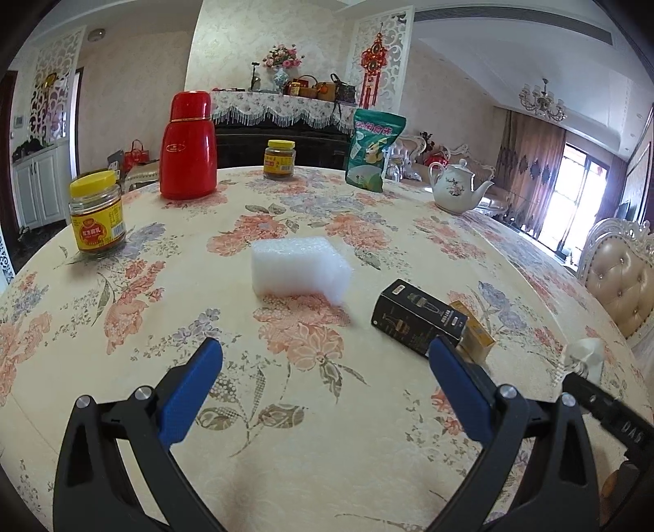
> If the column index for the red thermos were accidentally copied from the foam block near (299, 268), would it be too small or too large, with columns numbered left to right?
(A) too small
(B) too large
B
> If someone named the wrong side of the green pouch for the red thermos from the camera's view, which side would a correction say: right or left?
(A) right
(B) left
B
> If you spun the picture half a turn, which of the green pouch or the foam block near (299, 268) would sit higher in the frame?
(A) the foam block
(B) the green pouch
A
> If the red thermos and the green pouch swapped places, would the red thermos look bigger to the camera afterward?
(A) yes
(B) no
B
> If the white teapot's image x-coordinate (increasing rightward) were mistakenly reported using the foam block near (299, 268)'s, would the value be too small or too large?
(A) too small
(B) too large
A
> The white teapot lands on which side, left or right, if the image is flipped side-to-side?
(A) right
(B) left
B
